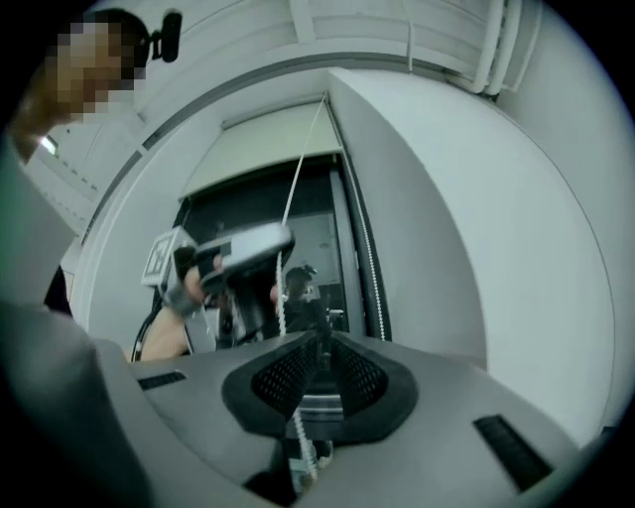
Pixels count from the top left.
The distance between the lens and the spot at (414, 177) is 14 centimeters.
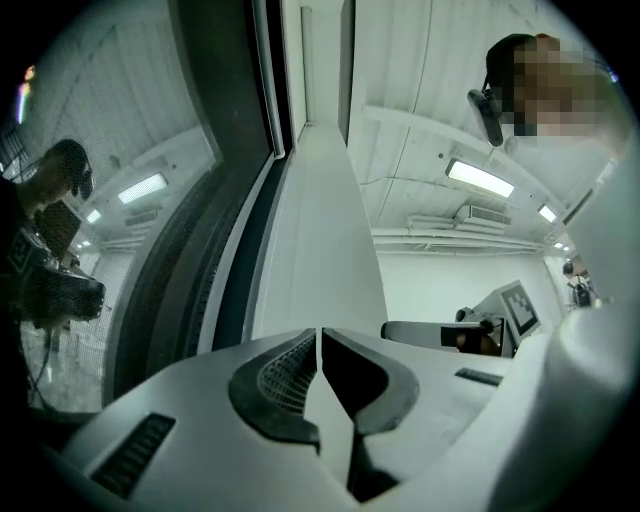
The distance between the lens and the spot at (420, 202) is 191 centimeters.
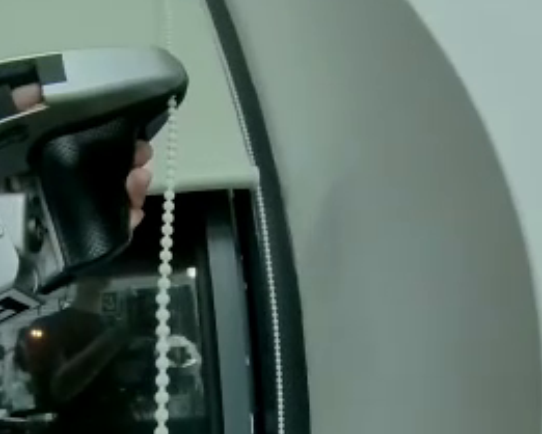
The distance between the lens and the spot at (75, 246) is 14 centimeters.
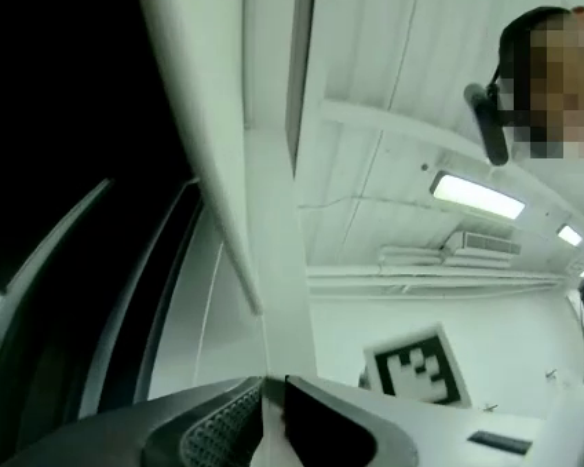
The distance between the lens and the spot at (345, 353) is 199 centimeters.
